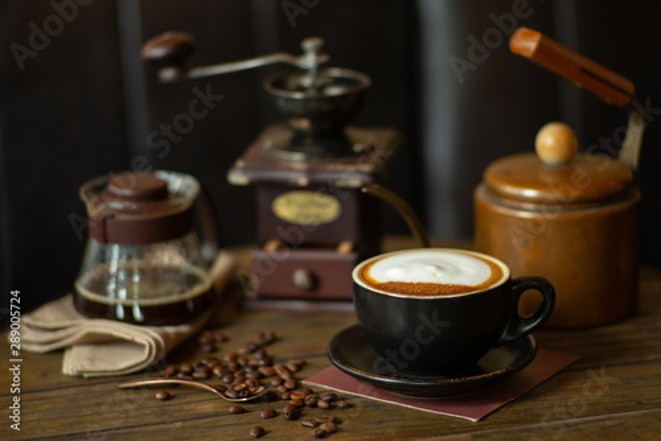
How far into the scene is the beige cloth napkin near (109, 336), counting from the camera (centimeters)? 100.8 centimeters.
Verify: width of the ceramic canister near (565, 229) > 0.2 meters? No.
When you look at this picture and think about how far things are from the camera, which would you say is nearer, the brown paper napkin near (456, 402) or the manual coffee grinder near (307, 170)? The brown paper napkin.
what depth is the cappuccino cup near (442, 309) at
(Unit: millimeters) 879 millimeters.
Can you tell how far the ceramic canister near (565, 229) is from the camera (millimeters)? 1003 millimeters.
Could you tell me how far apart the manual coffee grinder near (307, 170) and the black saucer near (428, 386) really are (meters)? 0.256 meters.
